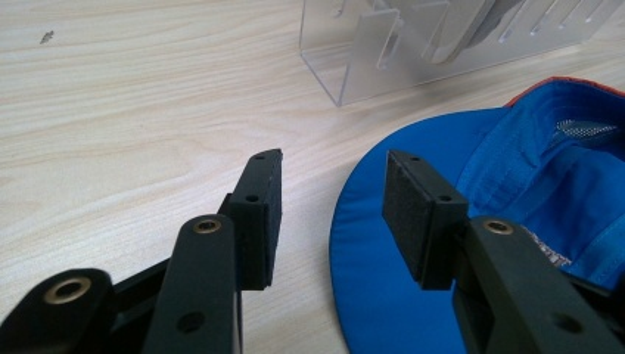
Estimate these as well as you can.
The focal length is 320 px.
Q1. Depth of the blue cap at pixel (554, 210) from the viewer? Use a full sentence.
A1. From the viewpoint of this photo, the blue cap at pixel (554, 210) is 17.7 cm away.

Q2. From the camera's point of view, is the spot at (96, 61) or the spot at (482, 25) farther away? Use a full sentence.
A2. Of the spot at (482, 25) and the spot at (96, 61), the one sitting further away is the spot at (96, 61).

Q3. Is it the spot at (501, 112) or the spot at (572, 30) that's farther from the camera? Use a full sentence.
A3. Looking at the spot at (501, 112) and the spot at (572, 30), the one further back is the spot at (572, 30).

